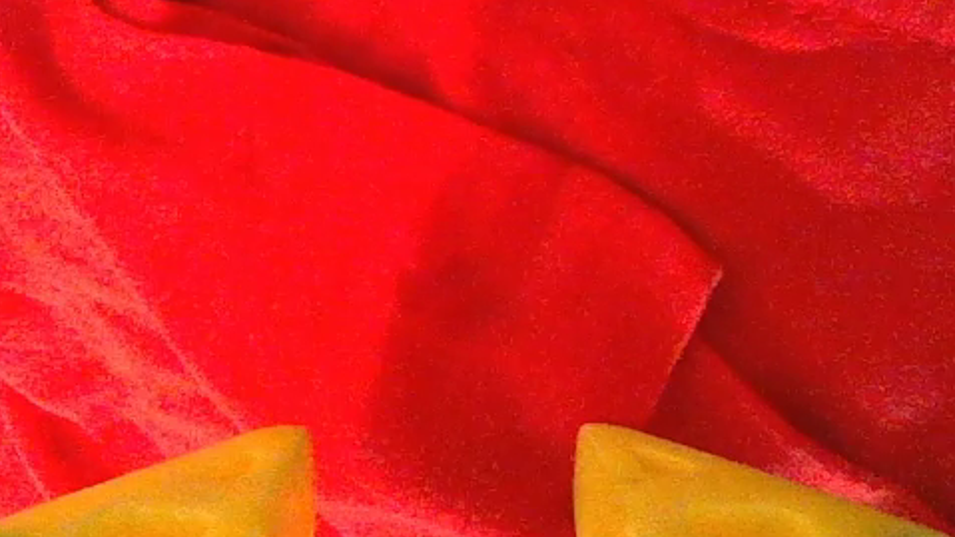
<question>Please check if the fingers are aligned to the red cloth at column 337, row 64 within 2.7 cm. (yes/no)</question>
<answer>no</answer>
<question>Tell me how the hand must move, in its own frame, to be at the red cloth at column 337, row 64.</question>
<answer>1.4 cm to the left; 3.8 cm up; 3.3 cm forward</answer>
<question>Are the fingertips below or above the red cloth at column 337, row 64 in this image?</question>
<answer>below</answer>
